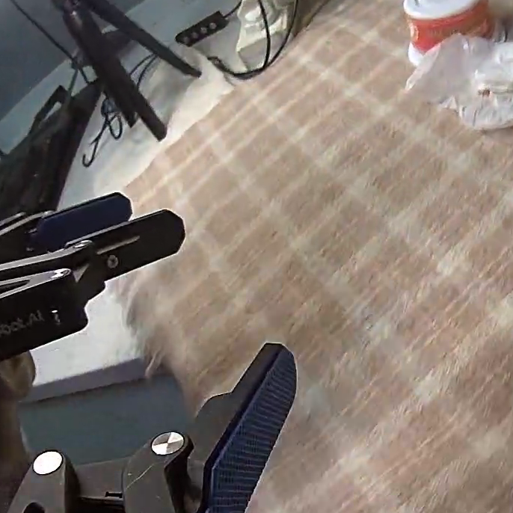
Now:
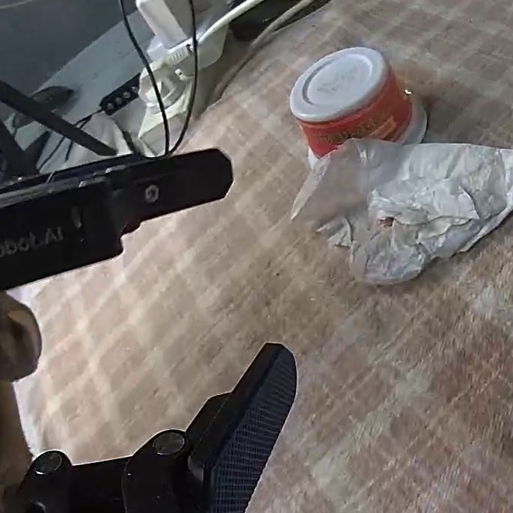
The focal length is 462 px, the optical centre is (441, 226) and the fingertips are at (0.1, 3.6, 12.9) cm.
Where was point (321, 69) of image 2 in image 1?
out of view
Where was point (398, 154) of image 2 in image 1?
[491, 48]
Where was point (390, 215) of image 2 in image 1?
[487, 87]
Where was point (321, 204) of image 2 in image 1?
[430, 81]
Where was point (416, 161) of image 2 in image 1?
[504, 52]
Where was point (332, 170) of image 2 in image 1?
[441, 56]
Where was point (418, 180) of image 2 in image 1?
[508, 63]
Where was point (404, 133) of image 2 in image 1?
[492, 36]
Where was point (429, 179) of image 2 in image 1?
out of view
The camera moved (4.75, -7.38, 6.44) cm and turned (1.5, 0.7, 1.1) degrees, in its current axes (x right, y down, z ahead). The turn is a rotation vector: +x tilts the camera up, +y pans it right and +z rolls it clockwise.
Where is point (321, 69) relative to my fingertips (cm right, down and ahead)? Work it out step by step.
Match in image 1: out of view, so can't triangulate
Estimated depth ≈ 23.1 cm
Right of the camera ≈ -6.5 cm
Down from the camera ≈ -8.4 cm
From the fingertips = (right, down, depth) - fingertips = (-6.5, -8.4, 23.1) - (0.1, 3.6, 12.9) = (-6.6, -12.0, 10.2) cm
Is that point where the fingertips would close? no
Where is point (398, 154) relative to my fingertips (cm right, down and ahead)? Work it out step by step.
Match in image 1: (491, 48)
Lens distortion: too large to triangulate
Estimated depth ≈ 22.3 cm
Right of the camera = (x - centre x) × depth / focal length = (398 - 441) × 22.3 / 462 = -2.1 cm
Down from the camera = (y - centre y) × depth / focal length = (154 - 226) × 22.3 / 462 = -3.5 cm
From the fingertips = (right, down, depth) - fingertips = (-2.1, -3.5, 22.3) - (0.1, 3.6, 12.9) = (-2.2, -7.1, 9.4) cm
Is that point where the fingertips would close? no
